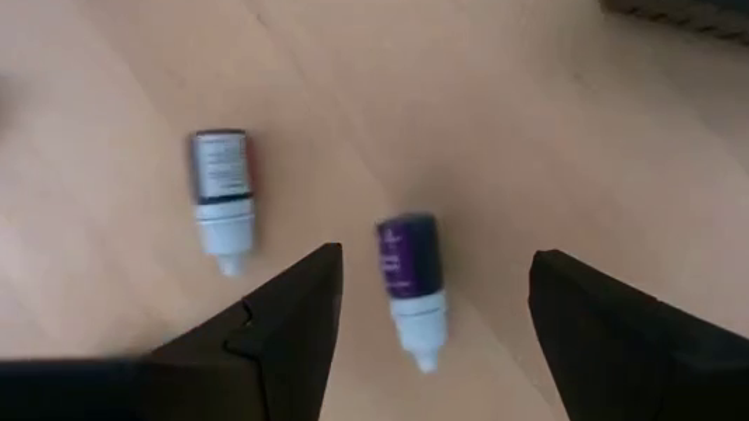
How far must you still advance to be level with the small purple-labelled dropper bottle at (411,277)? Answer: 2.3 cm
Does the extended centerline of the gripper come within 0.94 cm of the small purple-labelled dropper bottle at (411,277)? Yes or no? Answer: no
